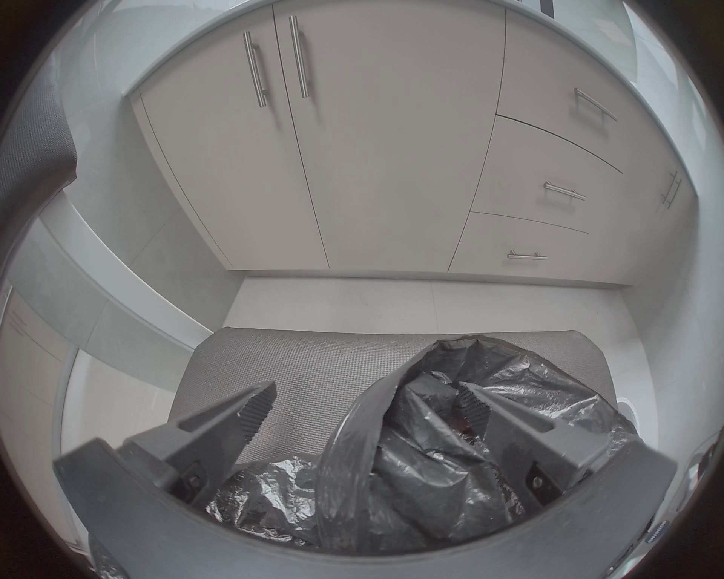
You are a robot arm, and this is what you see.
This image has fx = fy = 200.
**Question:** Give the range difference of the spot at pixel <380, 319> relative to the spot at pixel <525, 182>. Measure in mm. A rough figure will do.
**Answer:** 315 millimetres farther.

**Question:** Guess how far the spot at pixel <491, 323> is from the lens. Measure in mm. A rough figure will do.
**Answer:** 592 millimetres from the camera.

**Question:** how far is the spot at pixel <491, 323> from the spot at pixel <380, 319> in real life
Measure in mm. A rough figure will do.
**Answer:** They're about 388 millimetres apart.

